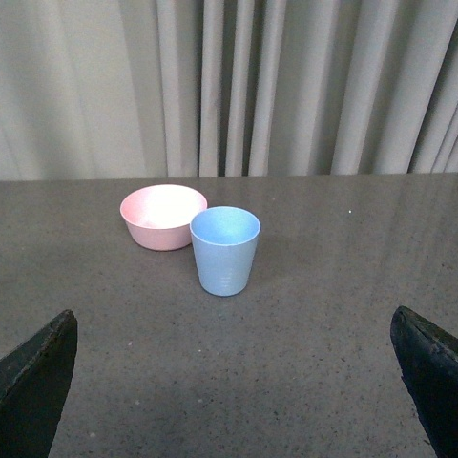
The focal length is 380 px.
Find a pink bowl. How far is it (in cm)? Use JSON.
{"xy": [157, 214], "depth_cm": 57.6}
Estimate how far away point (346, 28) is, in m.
0.592
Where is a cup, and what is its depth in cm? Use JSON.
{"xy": [223, 231], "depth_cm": 45.5}
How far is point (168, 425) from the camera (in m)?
0.311
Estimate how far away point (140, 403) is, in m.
0.328
